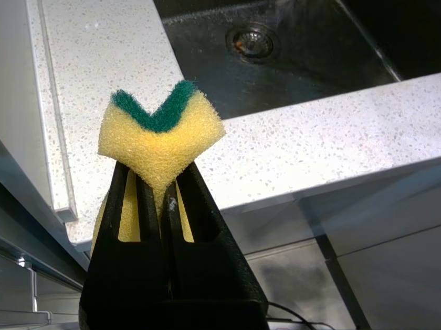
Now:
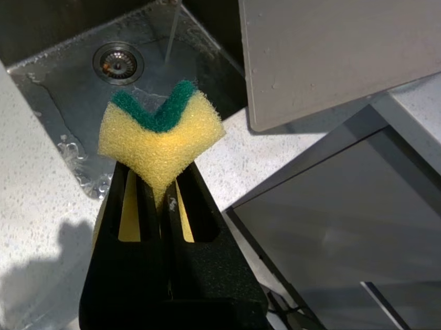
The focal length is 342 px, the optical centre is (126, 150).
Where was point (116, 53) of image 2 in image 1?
[253, 34]
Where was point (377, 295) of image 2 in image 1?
out of view
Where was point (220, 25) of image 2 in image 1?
[383, 24]
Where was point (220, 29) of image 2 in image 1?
[382, 29]
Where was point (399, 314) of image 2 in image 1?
out of view
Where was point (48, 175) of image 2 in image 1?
[163, 88]
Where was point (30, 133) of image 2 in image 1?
[156, 48]
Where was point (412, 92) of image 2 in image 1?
out of view
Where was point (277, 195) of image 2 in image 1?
[407, 246]
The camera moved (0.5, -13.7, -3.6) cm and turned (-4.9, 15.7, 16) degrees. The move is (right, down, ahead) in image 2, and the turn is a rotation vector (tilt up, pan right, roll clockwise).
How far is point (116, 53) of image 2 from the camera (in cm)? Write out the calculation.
In image 1: (253, 34)
Lens distortion: small
Without the rotation = (253, 34) rotated by (4.9, -15.7, -16) degrees = (118, -11)
Parallax in y = -11 - 53 = -64 px
Pixels from centre = -11 - 150 = -161 px
Depth = (focal length * move down - pixels from centre * move ahead) / parallax = (342 * (-13.7) - (-161) * (-3.6)) / (-64) = (-4685.4 - 579.6) / (-64) = -5265 / (-64) = 82.3 cm
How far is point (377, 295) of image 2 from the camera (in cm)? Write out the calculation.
In image 1: out of view, so can't triangulate
Estimated depth: about 84.3 cm
